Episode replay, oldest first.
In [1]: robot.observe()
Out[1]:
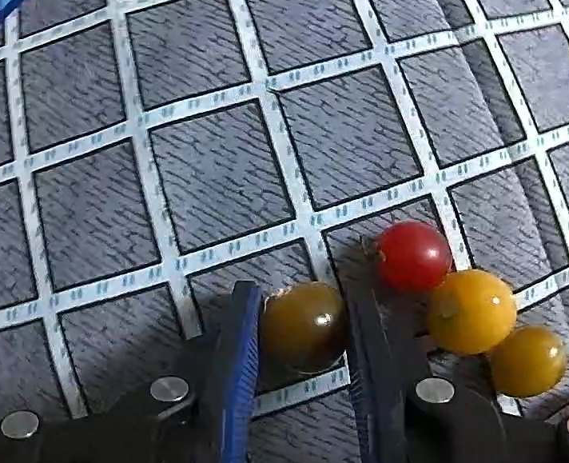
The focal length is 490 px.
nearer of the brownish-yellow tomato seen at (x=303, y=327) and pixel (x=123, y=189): The brownish-yellow tomato seen at (x=303, y=327)
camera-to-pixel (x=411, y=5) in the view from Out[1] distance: 14.8 cm
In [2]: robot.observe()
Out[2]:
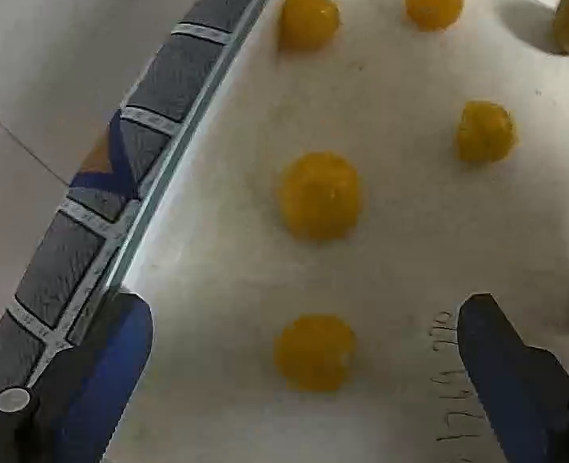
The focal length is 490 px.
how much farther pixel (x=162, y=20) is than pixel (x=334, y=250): 73.0 cm
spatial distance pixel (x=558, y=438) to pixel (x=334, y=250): 9.2 cm
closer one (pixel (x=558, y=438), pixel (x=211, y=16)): Pixel (x=558, y=438)
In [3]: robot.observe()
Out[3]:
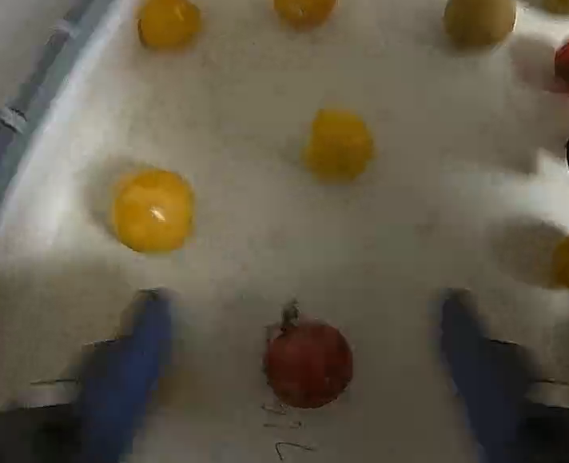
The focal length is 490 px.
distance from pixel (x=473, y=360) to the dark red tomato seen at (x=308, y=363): 4.0 cm
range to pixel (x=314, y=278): 14.0 cm
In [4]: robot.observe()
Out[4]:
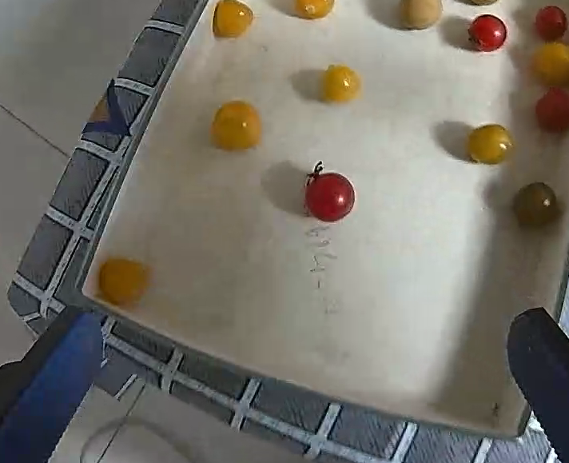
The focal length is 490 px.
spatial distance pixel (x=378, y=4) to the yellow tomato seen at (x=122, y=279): 20.6 cm
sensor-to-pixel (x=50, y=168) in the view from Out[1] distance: 13.7 cm
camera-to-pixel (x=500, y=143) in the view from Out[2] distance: 13.9 cm
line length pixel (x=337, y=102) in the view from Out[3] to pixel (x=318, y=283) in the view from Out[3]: 5.7 cm
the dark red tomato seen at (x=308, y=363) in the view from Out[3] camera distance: 11.6 cm
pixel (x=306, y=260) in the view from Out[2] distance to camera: 14.9 cm
